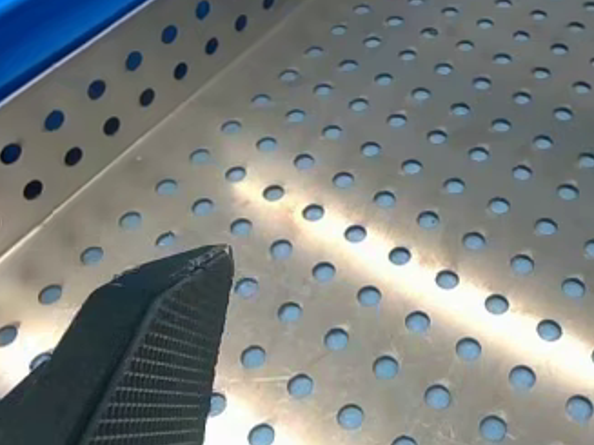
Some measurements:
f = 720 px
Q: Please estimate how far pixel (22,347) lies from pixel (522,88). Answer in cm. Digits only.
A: 19.8
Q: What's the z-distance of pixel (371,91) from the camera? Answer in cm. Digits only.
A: 27.9
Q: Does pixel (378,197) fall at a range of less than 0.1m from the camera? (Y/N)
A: N.
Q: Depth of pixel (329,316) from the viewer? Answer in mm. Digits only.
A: 220
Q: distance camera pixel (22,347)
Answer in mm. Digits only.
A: 225
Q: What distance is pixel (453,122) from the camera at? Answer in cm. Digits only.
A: 26.8
